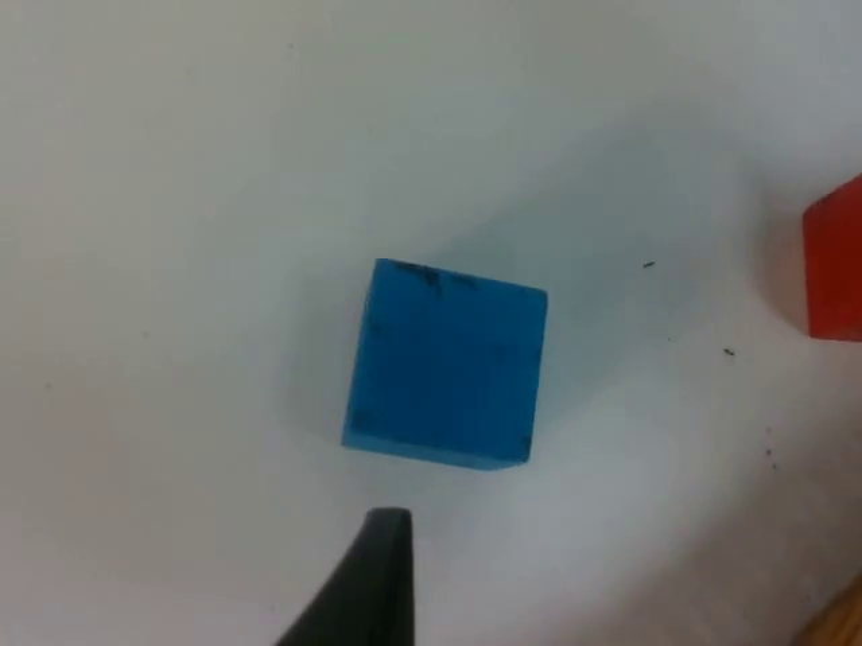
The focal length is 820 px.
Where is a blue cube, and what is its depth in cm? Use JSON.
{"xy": [443, 365], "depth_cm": 21.6}
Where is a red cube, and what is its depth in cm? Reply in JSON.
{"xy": [839, 257], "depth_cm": 27.1}
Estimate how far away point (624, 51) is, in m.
0.305
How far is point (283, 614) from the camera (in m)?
0.244
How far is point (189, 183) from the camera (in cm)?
26.9
